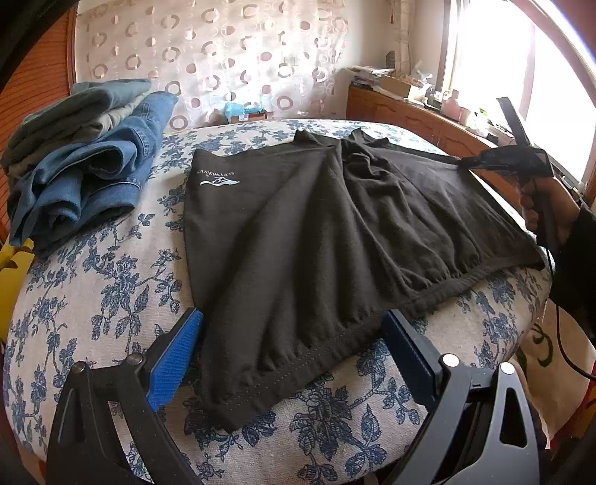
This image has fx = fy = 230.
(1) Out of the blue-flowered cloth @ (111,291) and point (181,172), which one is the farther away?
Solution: point (181,172)
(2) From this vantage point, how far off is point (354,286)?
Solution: 12.3 cm
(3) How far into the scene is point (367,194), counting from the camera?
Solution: 19.6 cm
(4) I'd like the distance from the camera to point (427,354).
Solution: 6.9 cm
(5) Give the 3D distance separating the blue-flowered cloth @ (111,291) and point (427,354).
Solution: 18.1 cm
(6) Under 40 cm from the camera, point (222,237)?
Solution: yes
